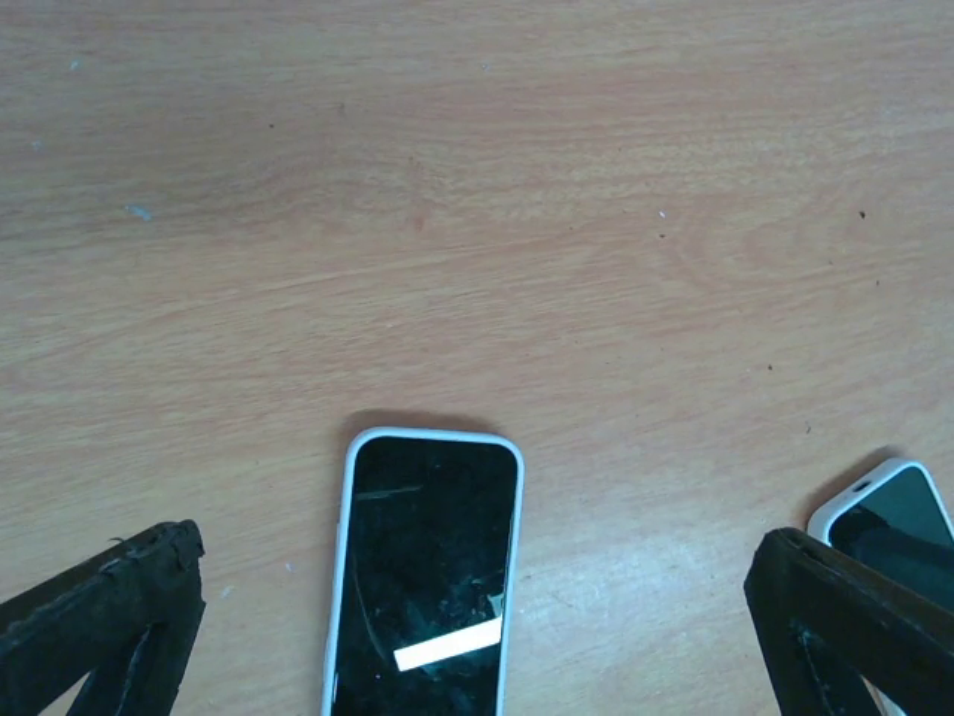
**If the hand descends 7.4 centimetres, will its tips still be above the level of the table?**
yep

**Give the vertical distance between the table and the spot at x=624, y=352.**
0.0 centimetres

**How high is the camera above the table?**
24.9 centimetres

